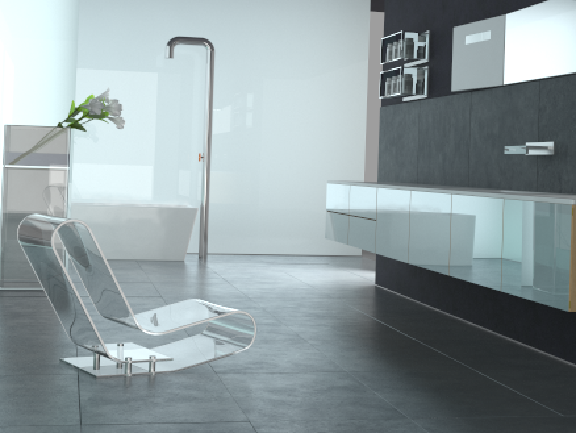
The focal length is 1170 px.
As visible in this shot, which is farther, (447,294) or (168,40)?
(168,40)

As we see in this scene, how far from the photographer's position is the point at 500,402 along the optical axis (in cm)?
615

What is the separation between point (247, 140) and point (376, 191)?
6567 mm

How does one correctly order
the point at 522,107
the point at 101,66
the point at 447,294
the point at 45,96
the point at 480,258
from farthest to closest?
1. the point at 101,66
2. the point at 45,96
3. the point at 447,294
4. the point at 522,107
5. the point at 480,258

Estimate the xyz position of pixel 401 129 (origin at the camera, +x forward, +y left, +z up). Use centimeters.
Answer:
(1131, -111, 85)

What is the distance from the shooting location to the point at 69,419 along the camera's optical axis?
5518mm

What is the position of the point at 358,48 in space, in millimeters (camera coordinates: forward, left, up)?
(15990, -973, 2328)

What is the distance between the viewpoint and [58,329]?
8389 millimetres

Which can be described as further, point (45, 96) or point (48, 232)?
point (45, 96)

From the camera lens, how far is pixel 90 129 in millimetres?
15385

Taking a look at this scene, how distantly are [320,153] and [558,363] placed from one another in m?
8.82

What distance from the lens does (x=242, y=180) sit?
1579 cm

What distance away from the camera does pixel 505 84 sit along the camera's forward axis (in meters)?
8.57

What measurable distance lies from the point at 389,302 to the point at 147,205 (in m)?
5.46

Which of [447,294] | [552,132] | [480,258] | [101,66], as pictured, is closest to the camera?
[480,258]

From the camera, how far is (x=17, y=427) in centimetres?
534

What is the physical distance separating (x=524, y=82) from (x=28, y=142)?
4.76 metres

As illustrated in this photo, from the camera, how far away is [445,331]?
348 inches

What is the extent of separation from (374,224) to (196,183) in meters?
6.54

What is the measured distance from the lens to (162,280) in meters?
12.0

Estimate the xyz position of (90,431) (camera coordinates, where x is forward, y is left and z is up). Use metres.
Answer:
(5.29, 0.87, -0.94)

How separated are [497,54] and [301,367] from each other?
3.08 m

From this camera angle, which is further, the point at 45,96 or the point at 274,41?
the point at 274,41
